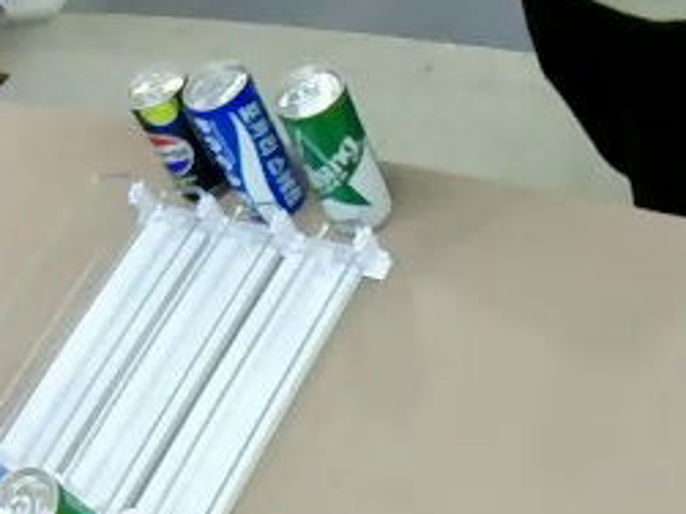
Jaw opening for the green aluminium can @ x=318, y=110, in inches?
1.8
